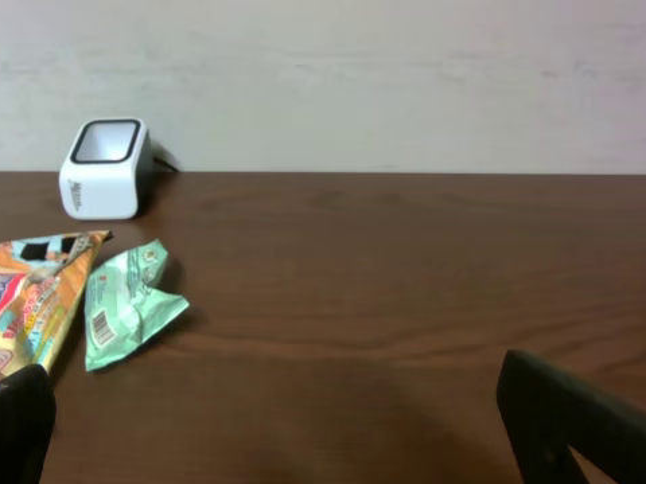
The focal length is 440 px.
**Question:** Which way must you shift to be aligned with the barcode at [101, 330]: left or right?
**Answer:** left

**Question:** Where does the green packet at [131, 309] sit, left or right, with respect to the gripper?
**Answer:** left

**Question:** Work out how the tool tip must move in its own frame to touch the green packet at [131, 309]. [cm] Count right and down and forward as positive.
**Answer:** (-9.8, 10.4, 19.1)

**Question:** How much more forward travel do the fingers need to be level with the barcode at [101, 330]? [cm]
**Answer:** 18.4

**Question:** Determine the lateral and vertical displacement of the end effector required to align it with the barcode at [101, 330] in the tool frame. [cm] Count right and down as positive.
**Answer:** (-11.9, 11.6)

